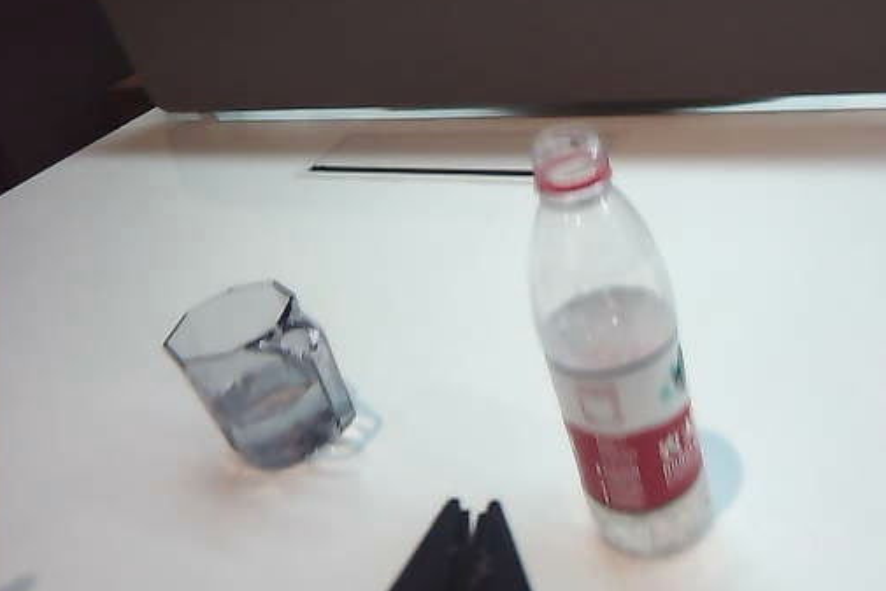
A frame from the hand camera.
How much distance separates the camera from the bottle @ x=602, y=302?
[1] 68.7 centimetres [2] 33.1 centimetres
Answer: 2
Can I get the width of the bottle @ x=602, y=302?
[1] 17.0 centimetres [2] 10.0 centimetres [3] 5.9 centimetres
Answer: 3
